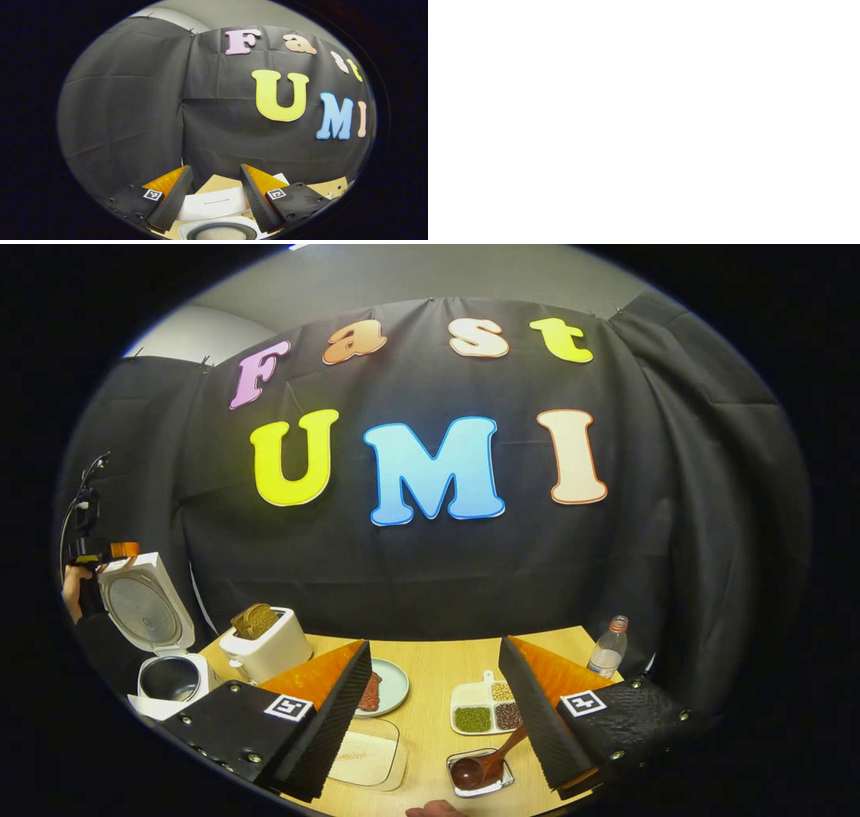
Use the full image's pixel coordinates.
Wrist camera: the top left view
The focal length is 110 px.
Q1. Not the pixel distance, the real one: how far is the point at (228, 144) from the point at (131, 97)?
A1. roughly 686 mm

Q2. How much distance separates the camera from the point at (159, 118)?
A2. roughly 631 mm

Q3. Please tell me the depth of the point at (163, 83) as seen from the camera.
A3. roughly 619 mm

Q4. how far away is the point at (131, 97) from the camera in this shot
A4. roughly 453 mm

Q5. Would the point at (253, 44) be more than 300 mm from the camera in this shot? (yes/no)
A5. yes

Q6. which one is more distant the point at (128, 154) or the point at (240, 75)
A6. the point at (240, 75)

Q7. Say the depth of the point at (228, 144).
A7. roughly 690 mm

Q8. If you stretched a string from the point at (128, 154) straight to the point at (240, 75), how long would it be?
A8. roughly 900 mm

